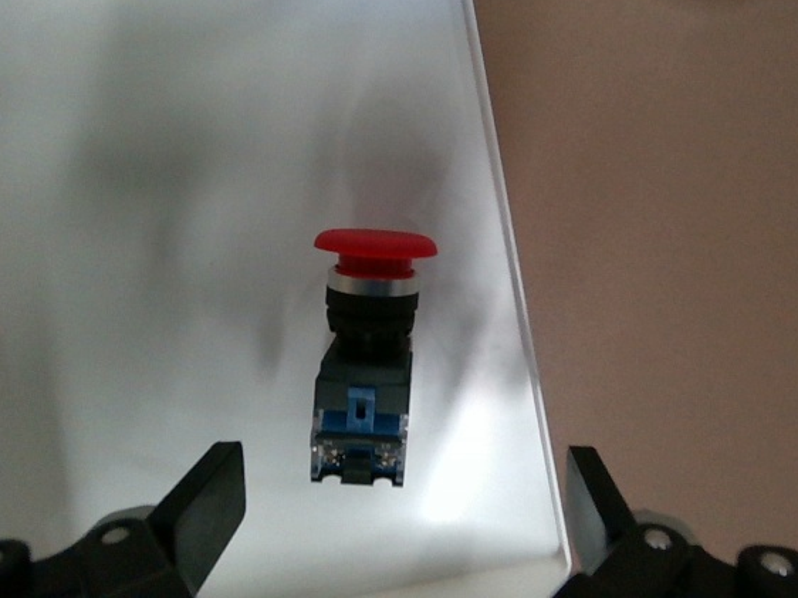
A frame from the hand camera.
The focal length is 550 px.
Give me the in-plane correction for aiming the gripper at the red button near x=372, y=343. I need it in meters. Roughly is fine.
It needs 0.01 m to the left and 0.03 m up.
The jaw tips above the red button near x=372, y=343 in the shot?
No.
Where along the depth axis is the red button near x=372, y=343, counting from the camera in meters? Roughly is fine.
0.17 m from the camera.
